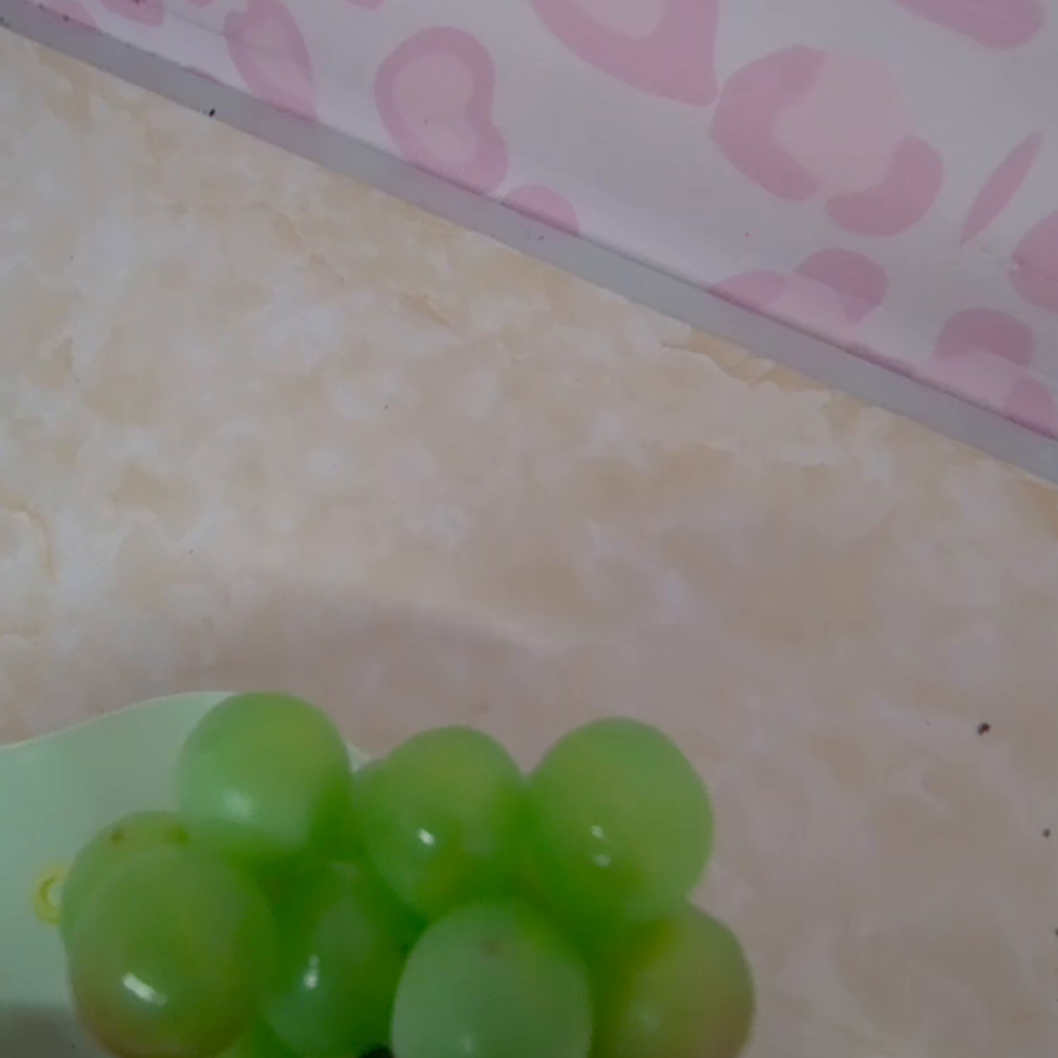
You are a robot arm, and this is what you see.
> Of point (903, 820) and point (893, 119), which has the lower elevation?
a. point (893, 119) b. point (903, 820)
b
